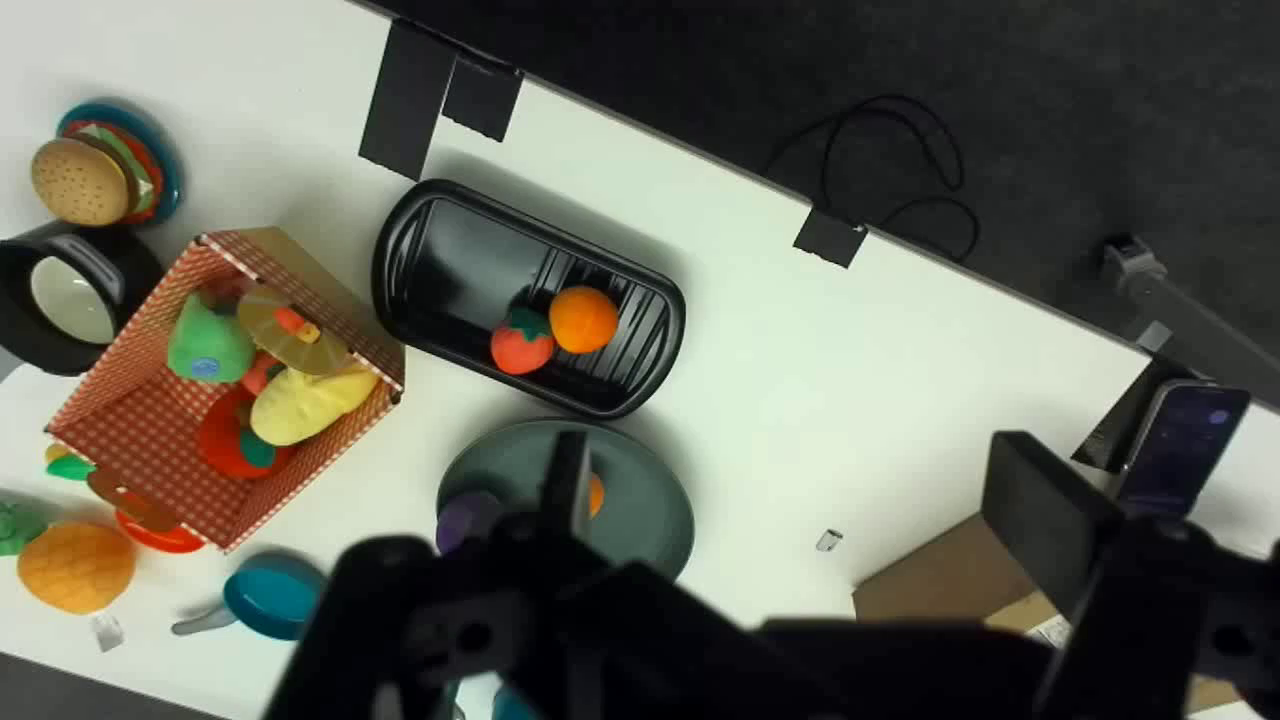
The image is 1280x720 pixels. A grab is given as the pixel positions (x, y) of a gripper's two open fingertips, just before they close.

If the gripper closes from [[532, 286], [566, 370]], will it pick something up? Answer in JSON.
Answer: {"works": true}

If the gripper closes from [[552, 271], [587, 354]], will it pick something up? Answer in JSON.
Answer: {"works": true}

